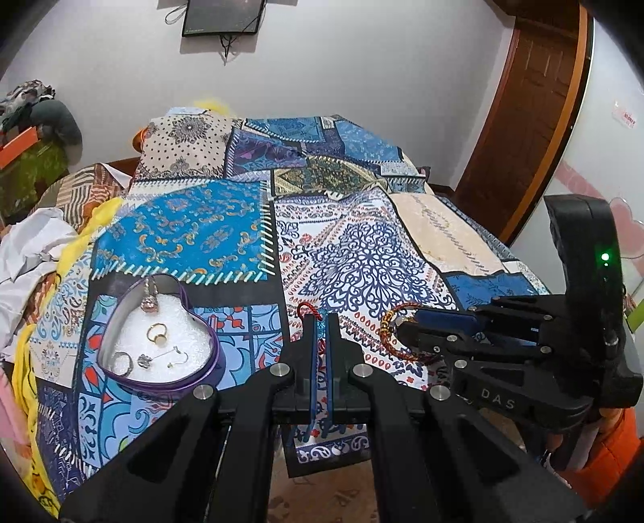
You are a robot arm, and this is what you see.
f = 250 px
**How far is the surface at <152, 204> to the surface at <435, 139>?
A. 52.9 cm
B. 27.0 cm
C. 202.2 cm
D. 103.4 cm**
C

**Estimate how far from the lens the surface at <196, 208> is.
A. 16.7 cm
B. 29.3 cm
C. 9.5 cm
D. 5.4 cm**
B

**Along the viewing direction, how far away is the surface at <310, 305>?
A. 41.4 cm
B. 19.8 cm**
B

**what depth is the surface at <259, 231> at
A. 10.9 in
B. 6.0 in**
A

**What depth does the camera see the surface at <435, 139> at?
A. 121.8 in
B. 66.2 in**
B

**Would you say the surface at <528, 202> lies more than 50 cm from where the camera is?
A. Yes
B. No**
A

